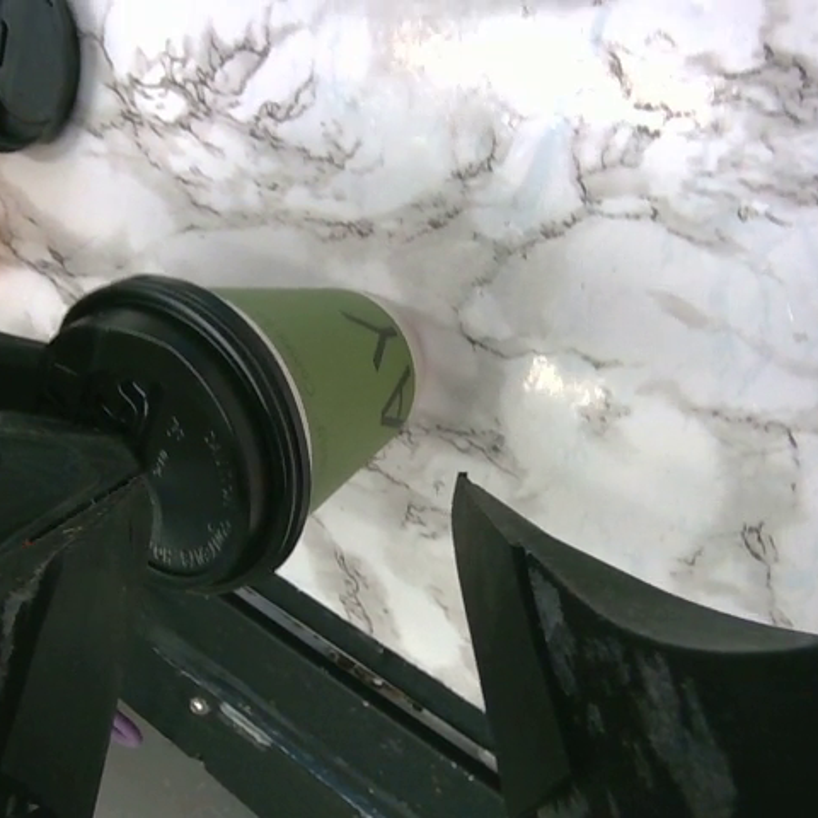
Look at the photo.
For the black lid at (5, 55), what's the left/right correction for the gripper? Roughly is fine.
Left 6 inches
